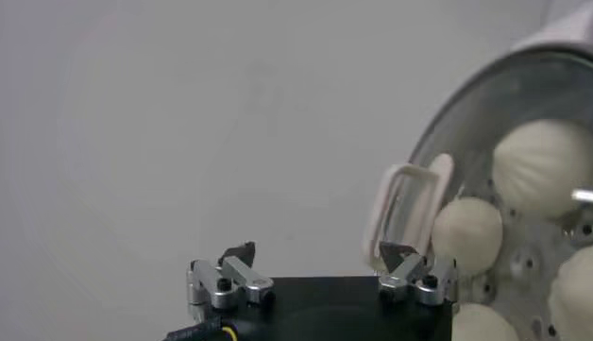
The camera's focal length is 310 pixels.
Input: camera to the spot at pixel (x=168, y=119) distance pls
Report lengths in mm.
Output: Looks like 521 mm.
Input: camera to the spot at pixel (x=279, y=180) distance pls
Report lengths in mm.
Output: Looks like 532 mm.
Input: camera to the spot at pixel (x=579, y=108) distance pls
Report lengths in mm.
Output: Looks like 232 mm.
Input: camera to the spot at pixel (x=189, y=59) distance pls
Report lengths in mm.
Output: Looks like 523 mm.
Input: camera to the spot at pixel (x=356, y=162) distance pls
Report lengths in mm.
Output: Looks like 539 mm.
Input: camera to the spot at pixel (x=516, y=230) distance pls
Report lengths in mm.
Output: Looks like 266 mm.
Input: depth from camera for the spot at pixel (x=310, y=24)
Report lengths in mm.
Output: The depth is 532 mm.
